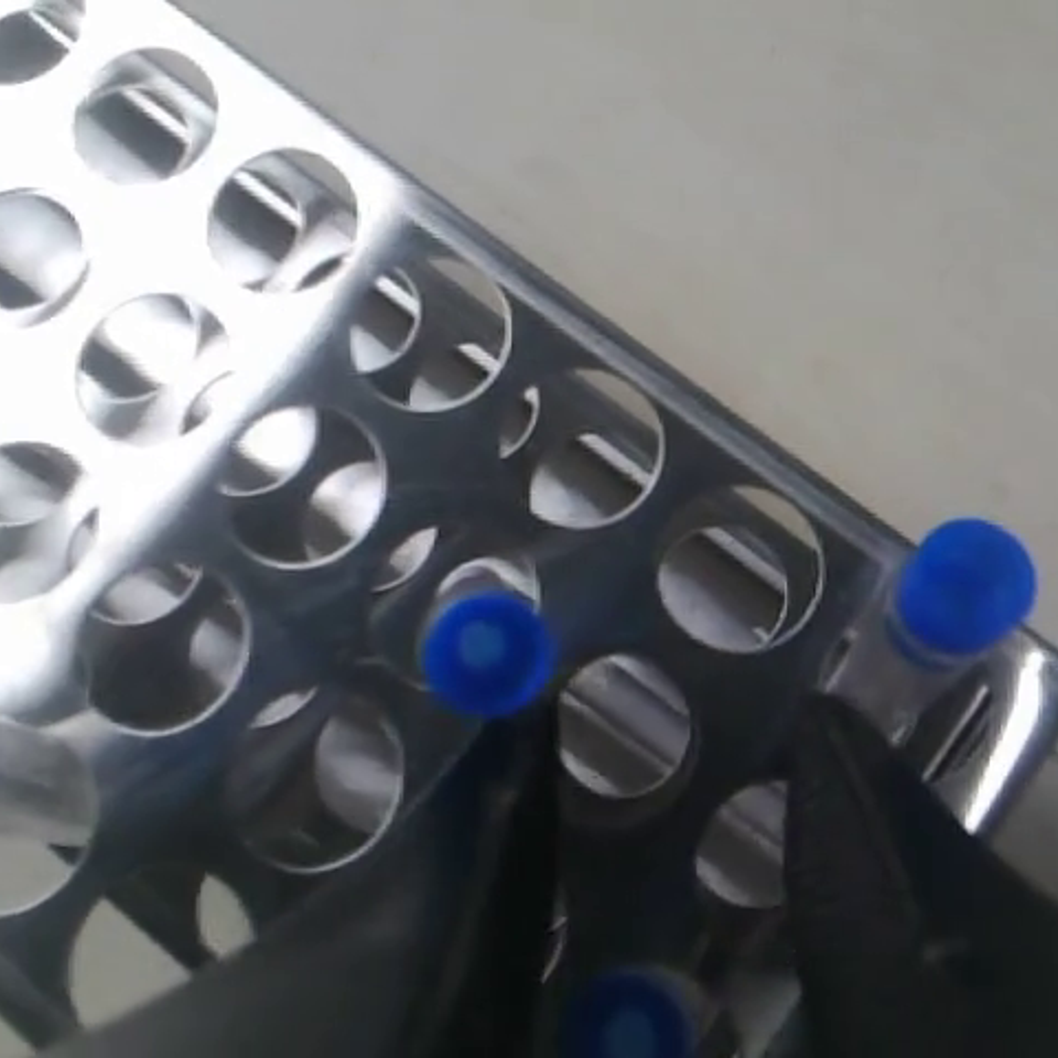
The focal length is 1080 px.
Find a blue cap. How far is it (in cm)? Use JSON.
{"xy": [488, 651], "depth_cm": 10.2}
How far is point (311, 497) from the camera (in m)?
0.145
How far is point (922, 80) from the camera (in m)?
0.253
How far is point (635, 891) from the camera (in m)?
0.129
